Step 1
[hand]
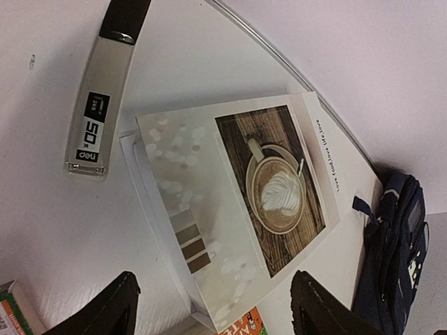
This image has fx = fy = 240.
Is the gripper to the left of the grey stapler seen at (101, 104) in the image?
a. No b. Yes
a.
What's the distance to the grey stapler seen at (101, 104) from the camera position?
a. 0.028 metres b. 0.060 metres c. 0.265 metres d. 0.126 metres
d.
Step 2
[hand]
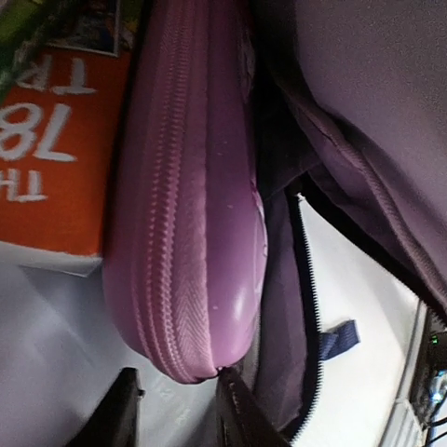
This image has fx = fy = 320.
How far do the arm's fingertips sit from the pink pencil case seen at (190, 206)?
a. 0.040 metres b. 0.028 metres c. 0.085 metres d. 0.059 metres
d.
